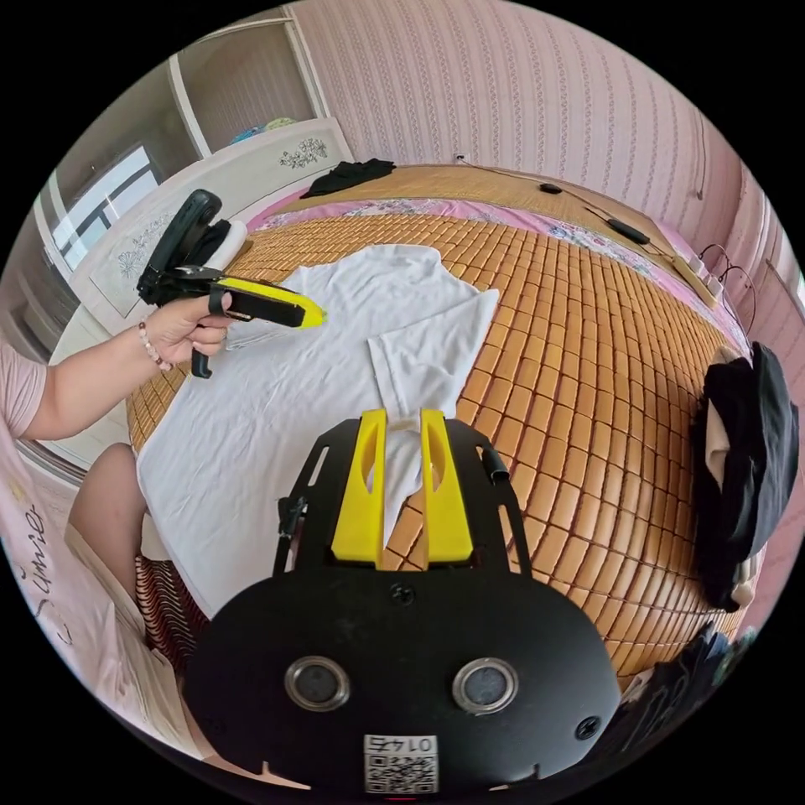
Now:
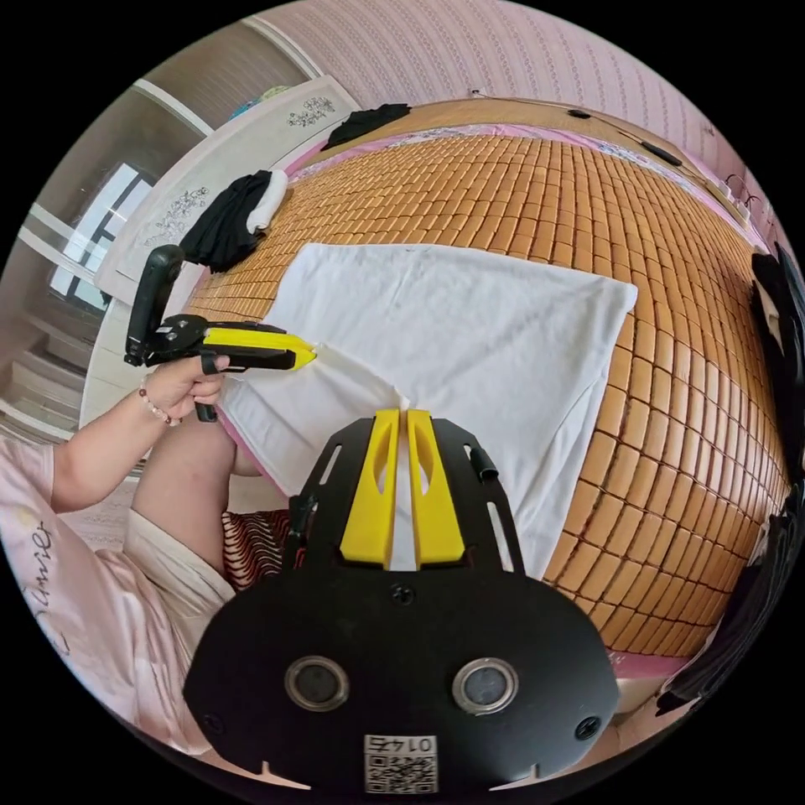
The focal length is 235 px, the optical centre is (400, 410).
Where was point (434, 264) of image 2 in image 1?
[293, 393]
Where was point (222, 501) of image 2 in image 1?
[136, 544]
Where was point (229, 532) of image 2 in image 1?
[140, 575]
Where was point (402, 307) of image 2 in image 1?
[257, 436]
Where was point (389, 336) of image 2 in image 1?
[241, 463]
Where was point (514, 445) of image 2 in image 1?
hidden
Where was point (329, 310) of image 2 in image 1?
[214, 414]
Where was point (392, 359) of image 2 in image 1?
[239, 486]
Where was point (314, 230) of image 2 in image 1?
hidden
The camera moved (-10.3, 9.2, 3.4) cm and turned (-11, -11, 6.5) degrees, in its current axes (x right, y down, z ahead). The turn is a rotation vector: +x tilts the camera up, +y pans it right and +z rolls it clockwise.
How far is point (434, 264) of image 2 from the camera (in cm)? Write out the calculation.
In image 1: (293, 393)
Lens distortion: too large to triangulate
Estimated depth ~ 20.6 cm
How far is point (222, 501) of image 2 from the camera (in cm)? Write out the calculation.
In image 1: (136, 544)
Lens distortion: too large to triangulate
Estimated depth ~ 30.3 cm
